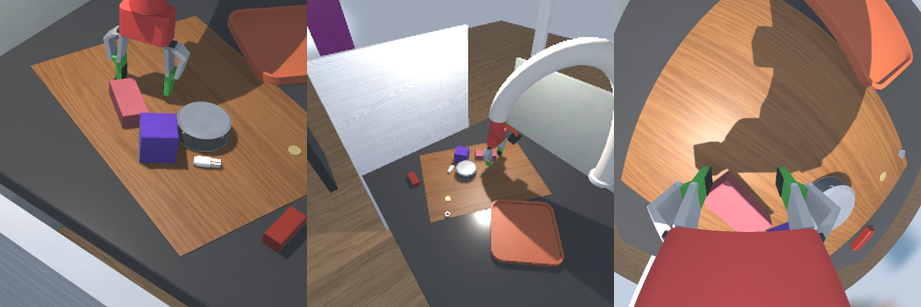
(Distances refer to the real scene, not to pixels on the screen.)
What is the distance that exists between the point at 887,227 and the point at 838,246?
0.693ft

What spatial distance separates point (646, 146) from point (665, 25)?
165 mm

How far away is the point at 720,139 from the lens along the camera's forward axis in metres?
0.16

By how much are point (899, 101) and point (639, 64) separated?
42.2cm

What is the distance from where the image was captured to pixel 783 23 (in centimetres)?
13.1

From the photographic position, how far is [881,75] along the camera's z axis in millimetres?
167

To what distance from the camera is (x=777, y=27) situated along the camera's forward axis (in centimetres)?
13.1

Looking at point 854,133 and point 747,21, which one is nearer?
point 747,21

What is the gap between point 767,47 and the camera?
13.8 centimetres

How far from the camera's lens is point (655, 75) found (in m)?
0.12

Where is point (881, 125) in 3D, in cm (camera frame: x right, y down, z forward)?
(19.4, -4.6, 19.6)

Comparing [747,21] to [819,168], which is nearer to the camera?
[747,21]

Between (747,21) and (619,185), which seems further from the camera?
(619,185)

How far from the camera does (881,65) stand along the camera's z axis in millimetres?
163

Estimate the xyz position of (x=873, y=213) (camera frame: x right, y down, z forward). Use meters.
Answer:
(0.251, 0.133, 0.263)

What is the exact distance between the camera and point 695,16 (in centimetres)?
10.9

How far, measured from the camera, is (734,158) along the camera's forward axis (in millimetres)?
170

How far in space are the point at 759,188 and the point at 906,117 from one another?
323mm

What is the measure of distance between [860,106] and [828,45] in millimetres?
94

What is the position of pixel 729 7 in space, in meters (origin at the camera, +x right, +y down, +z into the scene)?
(-0.035, -0.177, 0.112)

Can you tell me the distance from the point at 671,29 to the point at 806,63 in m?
0.17
